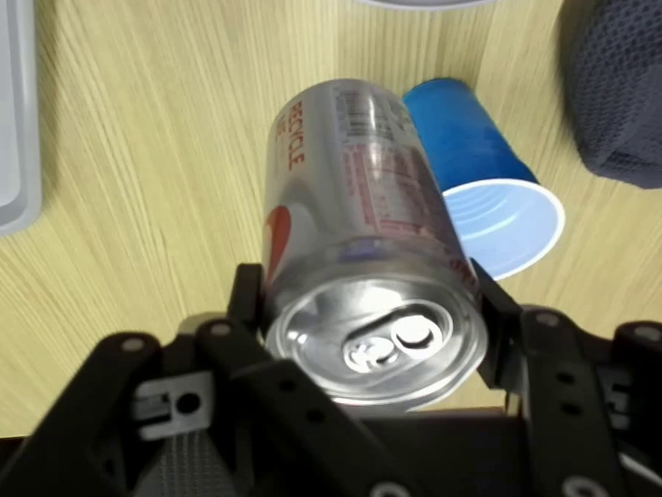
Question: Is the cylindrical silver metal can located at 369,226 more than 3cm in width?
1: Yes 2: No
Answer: 1

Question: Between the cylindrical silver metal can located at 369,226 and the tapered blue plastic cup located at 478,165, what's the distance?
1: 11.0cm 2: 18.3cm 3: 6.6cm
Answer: 2

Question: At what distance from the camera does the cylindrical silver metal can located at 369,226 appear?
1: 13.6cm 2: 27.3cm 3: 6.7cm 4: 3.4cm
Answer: 1

